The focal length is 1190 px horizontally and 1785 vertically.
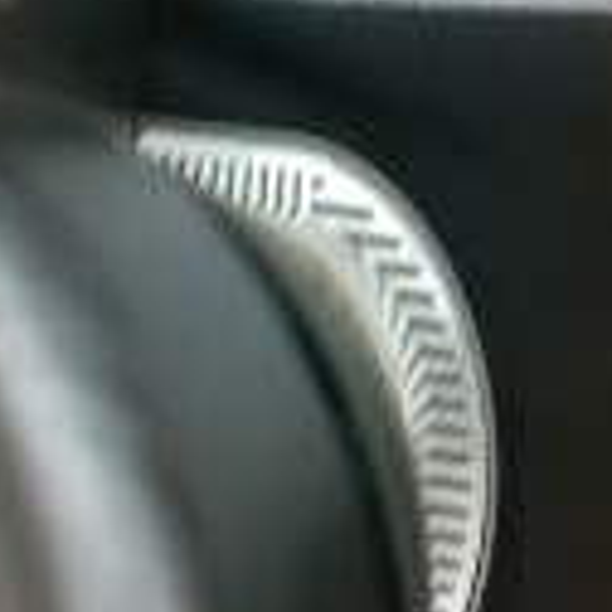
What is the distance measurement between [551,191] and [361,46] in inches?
2.91

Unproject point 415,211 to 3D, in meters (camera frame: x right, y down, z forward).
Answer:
(0.038, -0.022, 0.418)

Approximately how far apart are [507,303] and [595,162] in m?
0.044

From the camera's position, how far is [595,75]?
0.412m

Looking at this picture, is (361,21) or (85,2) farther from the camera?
(361,21)

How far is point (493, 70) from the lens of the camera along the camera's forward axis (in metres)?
0.416

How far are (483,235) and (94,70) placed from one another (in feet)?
0.462

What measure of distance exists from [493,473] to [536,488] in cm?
2.6

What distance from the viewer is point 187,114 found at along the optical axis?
1.392 feet

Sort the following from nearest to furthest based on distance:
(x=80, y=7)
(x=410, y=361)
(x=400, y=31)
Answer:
(x=80, y=7), (x=410, y=361), (x=400, y=31)

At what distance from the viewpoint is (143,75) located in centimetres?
41.9

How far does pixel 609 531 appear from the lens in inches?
16.14

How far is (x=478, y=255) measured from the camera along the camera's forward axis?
1.363 feet

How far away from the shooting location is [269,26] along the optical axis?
16.72 inches

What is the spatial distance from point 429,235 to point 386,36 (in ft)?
0.169

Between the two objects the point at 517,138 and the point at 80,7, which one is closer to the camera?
the point at 80,7

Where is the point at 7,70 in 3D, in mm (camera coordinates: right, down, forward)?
(-74, -39, 293)

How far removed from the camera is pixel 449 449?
392 millimetres

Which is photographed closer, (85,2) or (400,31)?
(85,2)

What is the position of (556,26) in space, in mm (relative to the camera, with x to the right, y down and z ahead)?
(86, -64, 414)

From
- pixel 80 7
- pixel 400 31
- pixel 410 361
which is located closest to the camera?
pixel 80 7

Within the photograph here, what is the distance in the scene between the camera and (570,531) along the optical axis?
16.19 inches
